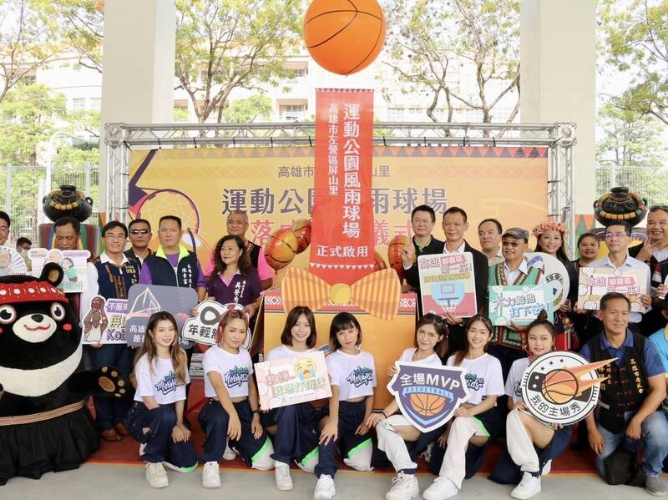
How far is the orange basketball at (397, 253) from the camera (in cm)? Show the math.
Endpoints: (405, 235), (400, 279)
True size ≈ 31.7 cm
Apparent size = sqrt((405 - 400)^2 + (279 - 235)^2) = 44 px
Focal length ≈ 600 px
Distance = focal length * true size / apparent size = 600 * 31.7 / 44 = 432.3 cm
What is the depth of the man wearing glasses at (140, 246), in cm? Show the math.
Endpoints: (144, 219), (139, 268)
True size ≈ 34.1 cm
Apparent size = sqrt((144 - 139)^2 + (268 - 219)^2) = 49 px
Distance = focal length * true size / apparent size = 600 * 34.1 / 49 = 417.6 cm
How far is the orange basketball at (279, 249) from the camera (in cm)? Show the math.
Endpoints: (280, 228), (280, 269)
True size ≈ 31.0 cm
Apparent size = 269 - 228 = 41 px
Distance = focal length * true size / apparent size = 600 * 31.0 / 41 = 453.7 cm
